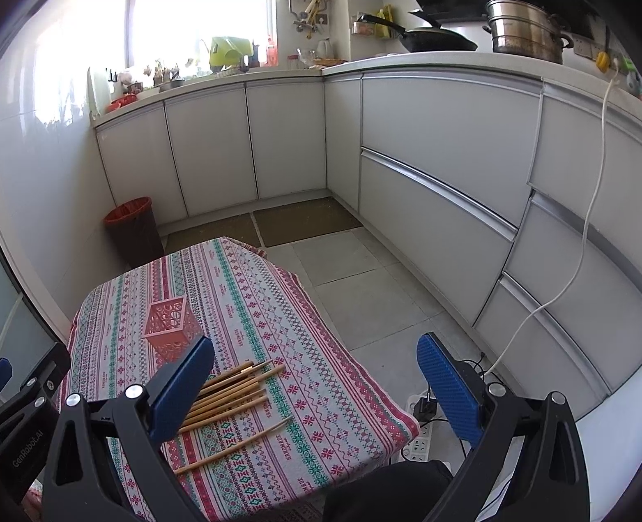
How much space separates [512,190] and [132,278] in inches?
37.63

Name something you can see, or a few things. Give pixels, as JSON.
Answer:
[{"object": "white cable", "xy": [585, 237]}]

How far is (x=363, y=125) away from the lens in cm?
90.4

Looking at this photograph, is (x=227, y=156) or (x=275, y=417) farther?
(x=227, y=156)

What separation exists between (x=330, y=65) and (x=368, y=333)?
143.9 centimetres

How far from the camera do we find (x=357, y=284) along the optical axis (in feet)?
3.021

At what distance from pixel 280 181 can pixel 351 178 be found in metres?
0.416

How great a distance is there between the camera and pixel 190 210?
122.7 centimetres

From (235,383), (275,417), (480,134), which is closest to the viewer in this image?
(275,417)

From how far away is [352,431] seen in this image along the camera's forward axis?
0.953 feet

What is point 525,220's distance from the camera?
15.71 inches

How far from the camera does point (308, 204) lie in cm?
145.1

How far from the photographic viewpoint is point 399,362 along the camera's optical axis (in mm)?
655

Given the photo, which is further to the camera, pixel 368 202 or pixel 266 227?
pixel 266 227

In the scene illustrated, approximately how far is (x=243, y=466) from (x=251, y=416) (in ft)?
0.265

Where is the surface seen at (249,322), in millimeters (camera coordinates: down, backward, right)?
(116, -457, -134)

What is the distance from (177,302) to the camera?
367mm

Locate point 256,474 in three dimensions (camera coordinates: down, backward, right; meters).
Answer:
(0.280, -0.236, -0.084)
